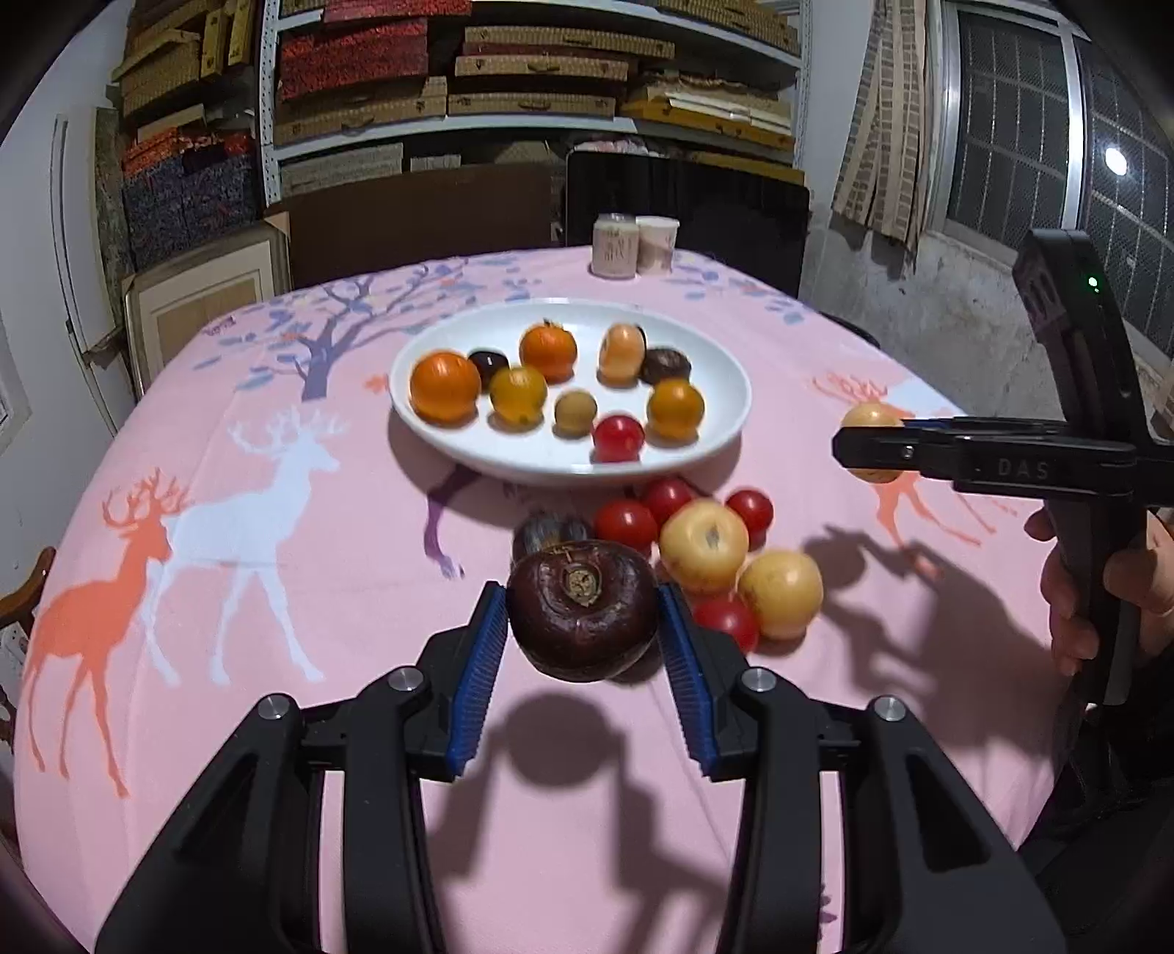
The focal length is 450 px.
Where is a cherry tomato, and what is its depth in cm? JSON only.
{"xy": [617, 435], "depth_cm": 25.2}
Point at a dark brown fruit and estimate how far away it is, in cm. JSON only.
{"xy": [580, 604], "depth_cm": 11.5}
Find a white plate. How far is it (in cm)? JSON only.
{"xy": [727, 398], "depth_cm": 31.1}
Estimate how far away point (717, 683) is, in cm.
7.6
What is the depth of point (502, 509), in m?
0.249
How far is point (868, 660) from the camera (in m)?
0.178
